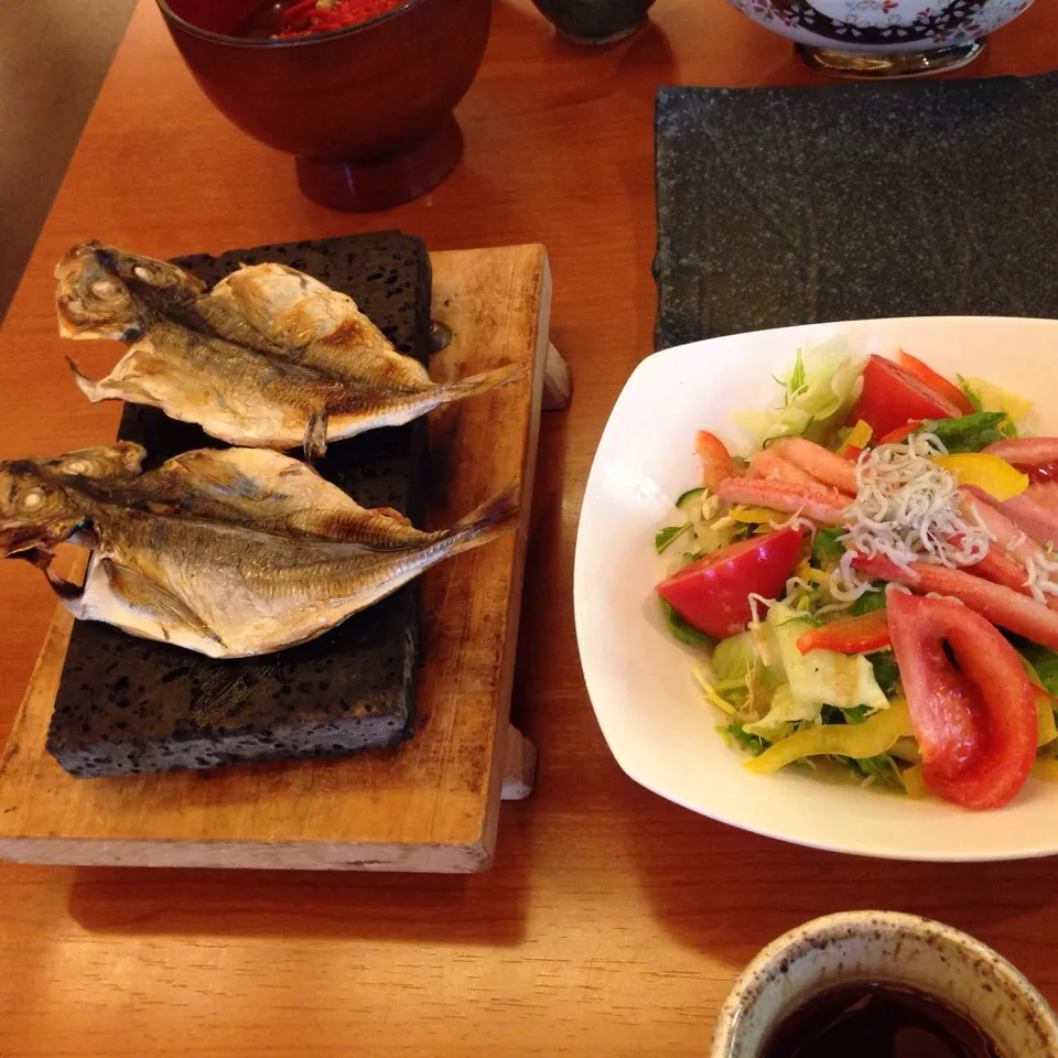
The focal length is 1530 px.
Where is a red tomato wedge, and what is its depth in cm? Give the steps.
Position in the image: (963, 700)
Edge pixels: (924, 598), (1003, 803)
Span in the image = √((1003 - 924)² + (803 - 598)²) = 220 px
Real span ≈ 5.9 cm
Depth = focal length × real span / span in the image = 1530 × 5.9 / 220 = 41.0 cm
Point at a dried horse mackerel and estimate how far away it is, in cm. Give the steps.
Position in the image: (247, 352)
Edge pixels: (58, 302), (511, 378)
Span in the image = √((511 - 58)² + (378 - 302)²) = 459 px
Real span ≈ 15.1 cm
Depth = focal length × real span / span in the image = 1530 × 15.1 / 459 = 50.3 cm
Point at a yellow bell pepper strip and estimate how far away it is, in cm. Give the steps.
Position in the image: (839, 740)
Edge pixels: (744, 766), (909, 720)
Span in the image = √((909 - 744)² + (766 - 720)²) = 171 px
Real span ≈ 4.7 cm
Depth = focal length × real span / span in the image = 1530 × 4.7 / 171 = 42.1 cm
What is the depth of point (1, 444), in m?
0.602
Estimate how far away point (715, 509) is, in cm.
46.8
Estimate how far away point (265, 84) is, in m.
0.549
